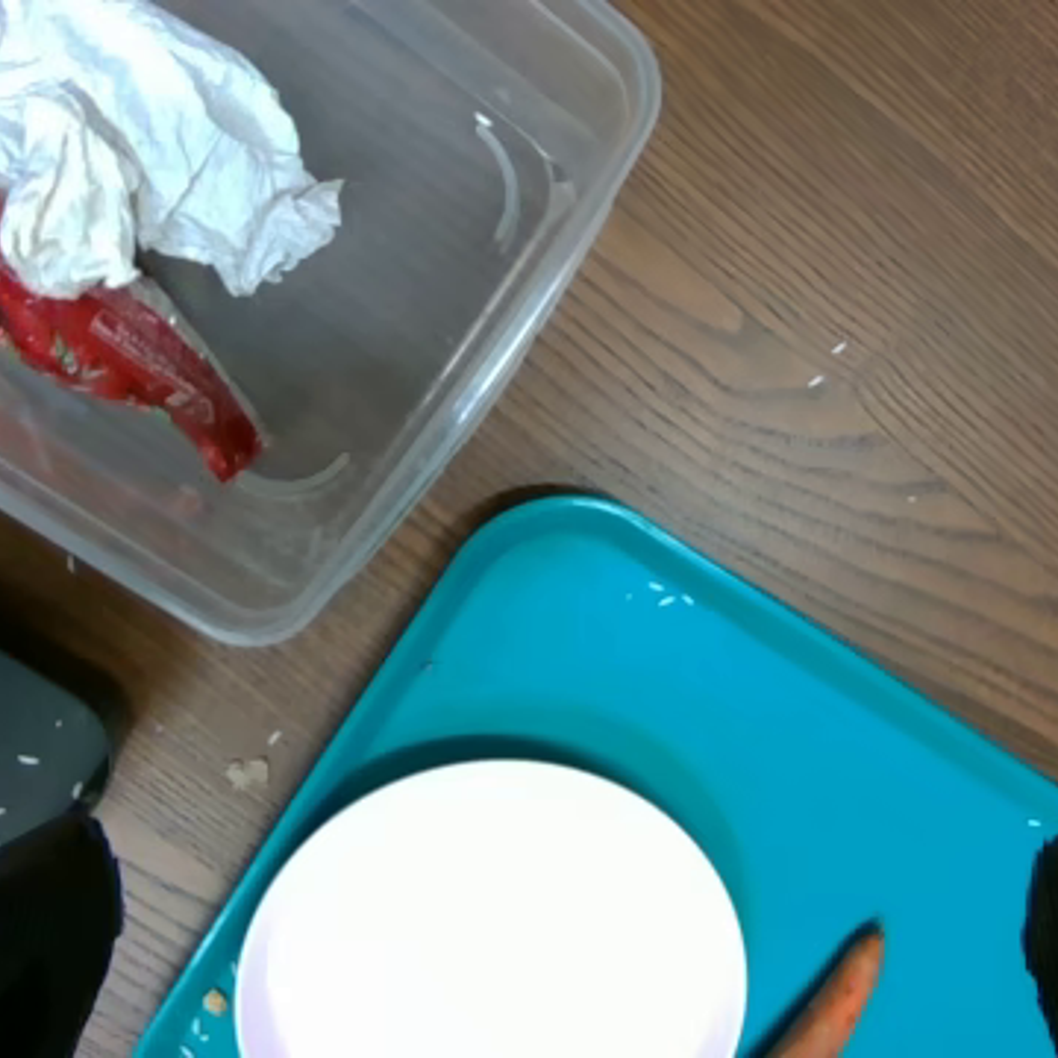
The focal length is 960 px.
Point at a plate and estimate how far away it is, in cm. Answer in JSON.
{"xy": [498, 915], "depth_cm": 35.9}
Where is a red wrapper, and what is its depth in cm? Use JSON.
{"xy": [92, 339], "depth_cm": 29.0}
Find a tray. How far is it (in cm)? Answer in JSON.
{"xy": [595, 656], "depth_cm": 35.8}
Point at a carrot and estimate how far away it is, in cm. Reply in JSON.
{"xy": [844, 1003], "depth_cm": 37.3}
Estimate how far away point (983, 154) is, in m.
0.353
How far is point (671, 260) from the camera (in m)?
0.345
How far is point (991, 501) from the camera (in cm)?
37.1
